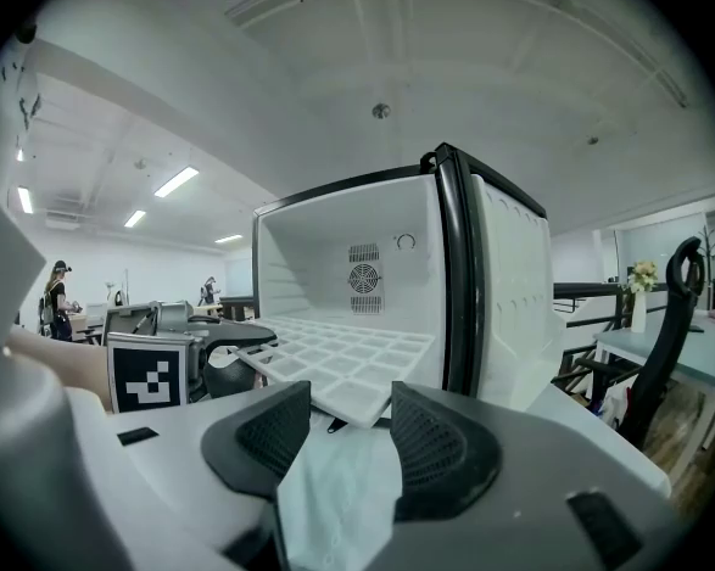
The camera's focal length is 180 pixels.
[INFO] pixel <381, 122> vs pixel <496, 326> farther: Pixel <381, 122>
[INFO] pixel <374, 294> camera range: 0.491 meters
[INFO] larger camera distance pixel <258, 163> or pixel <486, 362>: Pixel <258, 163>
